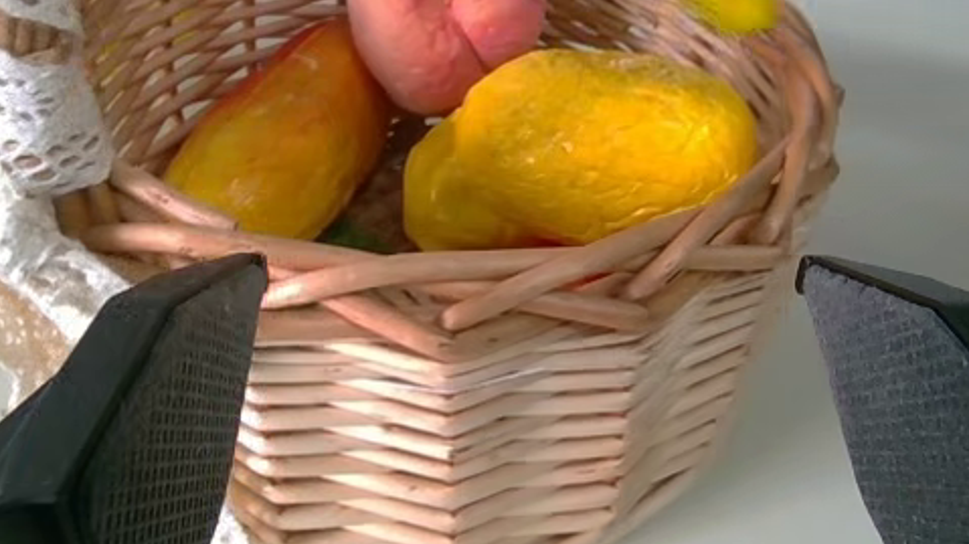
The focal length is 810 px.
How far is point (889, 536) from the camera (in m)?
0.08
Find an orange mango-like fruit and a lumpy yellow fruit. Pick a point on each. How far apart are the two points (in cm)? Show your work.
Orange mango-like fruit: pixel (292, 134), depth ~ 24.9 cm
Lumpy yellow fruit: pixel (595, 142), depth ~ 18.7 cm
Difference in the image plane ~ 8.4 cm
Depth difference = 24.9 - 18.7 = 6.2 cm
Distance = sqrt(difference in the image plane**2 + depth difference**2) = sqrt(8.4**2 + 6.2**2) = 10.4 cm
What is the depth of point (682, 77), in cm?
19.3
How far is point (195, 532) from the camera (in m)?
0.08
